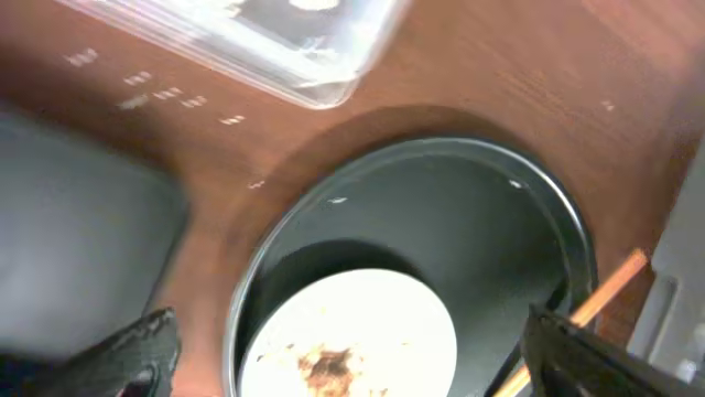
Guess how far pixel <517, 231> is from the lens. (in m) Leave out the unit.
0.345
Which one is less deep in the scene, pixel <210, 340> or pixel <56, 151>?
pixel <56, 151>
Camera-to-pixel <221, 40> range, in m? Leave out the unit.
0.247
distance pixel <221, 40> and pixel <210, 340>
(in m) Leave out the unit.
0.226
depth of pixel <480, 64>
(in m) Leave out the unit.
0.310
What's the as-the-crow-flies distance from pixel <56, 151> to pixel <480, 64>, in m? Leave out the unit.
0.327
